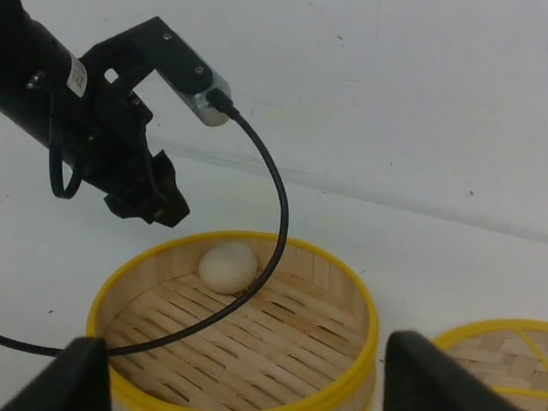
Point x=65, y=276 is how far from the camera in cm? -> Maybe 68 cm.
I want the one farther from the camera, point x=516, y=38 or point x=46, y=174. -> The farther one is point x=46, y=174.
how far apart point x=344, y=253 and point x=65, y=276
Give it in cm. -> Straight line: 30 cm.
camera to point x=400, y=284 distance pls
Give it in cm. -> That's 68 cm.
Estimate, in the real 3D scene, the distance from point x=516, y=38 to point x=400, y=284. Give it in cm. -> It comes to 26 cm.
Can you see whether point x=412, y=159 or point x=533, y=34 is farther from the camera? -> The farther one is point x=412, y=159.
